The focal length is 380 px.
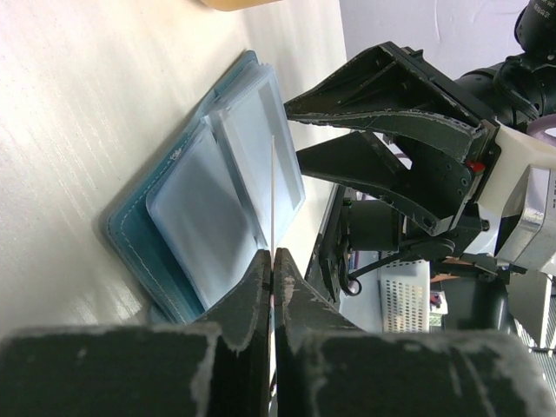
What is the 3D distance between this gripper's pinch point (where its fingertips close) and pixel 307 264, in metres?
0.197

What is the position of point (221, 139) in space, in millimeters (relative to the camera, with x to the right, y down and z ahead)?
(-28, -34, 184)

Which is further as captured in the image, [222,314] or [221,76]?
[221,76]

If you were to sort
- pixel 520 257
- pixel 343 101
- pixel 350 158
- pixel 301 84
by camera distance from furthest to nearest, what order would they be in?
pixel 301 84 → pixel 350 158 → pixel 343 101 → pixel 520 257

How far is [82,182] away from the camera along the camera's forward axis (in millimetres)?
116

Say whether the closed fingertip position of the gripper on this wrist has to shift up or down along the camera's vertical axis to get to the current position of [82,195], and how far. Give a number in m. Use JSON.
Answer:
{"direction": "up", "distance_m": 0.023}

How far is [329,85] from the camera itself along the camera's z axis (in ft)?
0.815

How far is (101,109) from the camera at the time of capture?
12.4 centimetres

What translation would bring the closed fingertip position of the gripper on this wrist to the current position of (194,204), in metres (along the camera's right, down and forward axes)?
(-0.034, -0.021, 0.010)

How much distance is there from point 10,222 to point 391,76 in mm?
219

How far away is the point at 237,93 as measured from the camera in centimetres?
19.2

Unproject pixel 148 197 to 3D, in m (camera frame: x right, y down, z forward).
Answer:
(-0.047, -0.004, 0.137)

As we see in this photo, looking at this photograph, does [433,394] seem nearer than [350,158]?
Yes

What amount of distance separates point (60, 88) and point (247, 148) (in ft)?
0.333

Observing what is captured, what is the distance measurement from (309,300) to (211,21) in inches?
6.39

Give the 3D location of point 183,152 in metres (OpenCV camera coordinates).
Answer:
(-0.040, -0.024, 0.158)

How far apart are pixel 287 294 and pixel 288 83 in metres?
0.245

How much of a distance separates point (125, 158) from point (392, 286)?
0.784 meters

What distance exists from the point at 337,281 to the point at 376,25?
0.432 m

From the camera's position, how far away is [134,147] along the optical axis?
13.8cm

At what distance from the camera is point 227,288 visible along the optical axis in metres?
0.185

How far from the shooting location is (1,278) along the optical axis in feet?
0.304

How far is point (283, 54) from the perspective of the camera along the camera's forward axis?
0.299m

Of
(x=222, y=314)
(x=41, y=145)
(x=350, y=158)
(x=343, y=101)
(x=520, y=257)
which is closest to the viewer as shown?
(x=222, y=314)

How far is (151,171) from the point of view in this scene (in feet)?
0.473

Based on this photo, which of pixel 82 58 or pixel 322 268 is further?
pixel 322 268

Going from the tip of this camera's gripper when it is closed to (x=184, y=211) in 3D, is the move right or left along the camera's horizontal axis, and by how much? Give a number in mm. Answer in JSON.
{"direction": "left", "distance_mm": 36}
